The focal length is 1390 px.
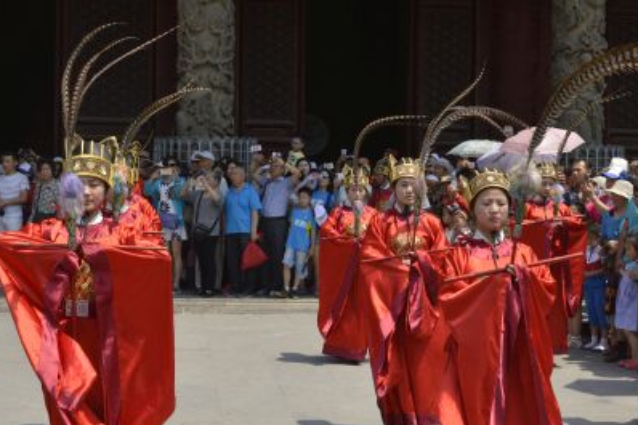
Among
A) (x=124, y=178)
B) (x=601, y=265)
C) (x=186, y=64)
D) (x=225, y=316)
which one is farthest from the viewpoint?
(x=186, y=64)

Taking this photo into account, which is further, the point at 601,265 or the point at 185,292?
the point at 185,292

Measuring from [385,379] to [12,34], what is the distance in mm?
19877

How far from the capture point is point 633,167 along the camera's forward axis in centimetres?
1549

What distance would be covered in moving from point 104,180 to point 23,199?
9.94 meters

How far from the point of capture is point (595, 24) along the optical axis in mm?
17965

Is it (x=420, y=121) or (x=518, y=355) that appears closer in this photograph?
(x=518, y=355)

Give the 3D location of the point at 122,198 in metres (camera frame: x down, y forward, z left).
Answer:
(-0.07, 7.25, 1.02)

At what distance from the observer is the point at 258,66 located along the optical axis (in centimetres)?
1972

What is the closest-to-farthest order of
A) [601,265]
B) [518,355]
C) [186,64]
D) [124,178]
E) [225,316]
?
1. [518,355]
2. [124,178]
3. [601,265]
4. [225,316]
5. [186,64]

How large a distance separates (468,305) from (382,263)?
11.6 feet

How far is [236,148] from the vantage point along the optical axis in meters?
17.4

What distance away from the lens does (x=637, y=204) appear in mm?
11490

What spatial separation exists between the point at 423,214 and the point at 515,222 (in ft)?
9.80

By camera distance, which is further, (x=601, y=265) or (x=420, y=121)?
(x=420, y=121)

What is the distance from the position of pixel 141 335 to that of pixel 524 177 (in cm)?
187

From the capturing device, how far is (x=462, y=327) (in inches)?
240

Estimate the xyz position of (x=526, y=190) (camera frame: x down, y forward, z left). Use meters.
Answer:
(-0.10, 6.26, -0.94)

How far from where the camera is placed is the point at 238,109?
1965 centimetres

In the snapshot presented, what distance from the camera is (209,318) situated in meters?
14.3

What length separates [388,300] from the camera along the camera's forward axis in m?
9.49

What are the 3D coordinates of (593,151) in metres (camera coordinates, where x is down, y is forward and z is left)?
(-0.79, 17.90, -3.57)

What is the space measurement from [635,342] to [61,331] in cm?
626
